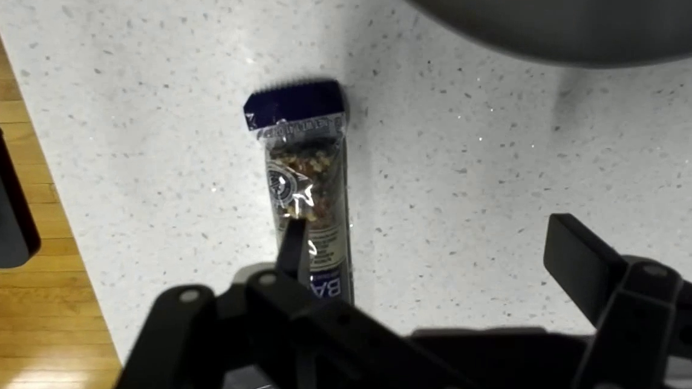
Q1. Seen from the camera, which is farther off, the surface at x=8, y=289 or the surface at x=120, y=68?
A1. The surface at x=8, y=289

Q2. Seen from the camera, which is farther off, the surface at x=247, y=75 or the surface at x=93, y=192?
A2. The surface at x=93, y=192

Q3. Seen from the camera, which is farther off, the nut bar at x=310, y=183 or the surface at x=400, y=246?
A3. The surface at x=400, y=246

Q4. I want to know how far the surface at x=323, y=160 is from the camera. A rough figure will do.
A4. 0.20 m

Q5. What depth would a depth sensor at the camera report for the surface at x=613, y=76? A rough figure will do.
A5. 0.19 m

